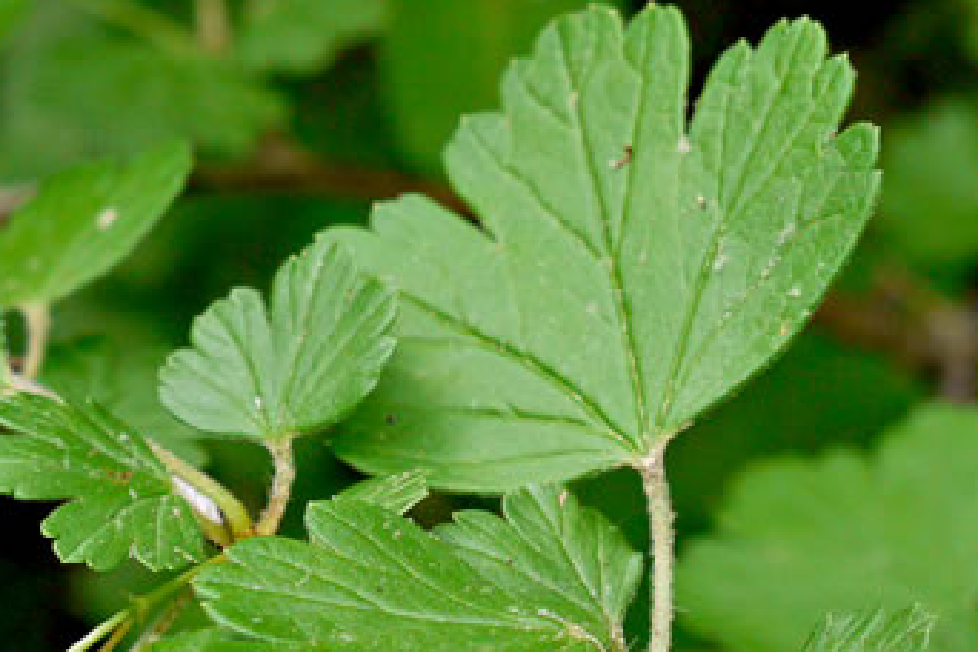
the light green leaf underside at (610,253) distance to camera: 0.160 m
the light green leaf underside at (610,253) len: 0.044 m
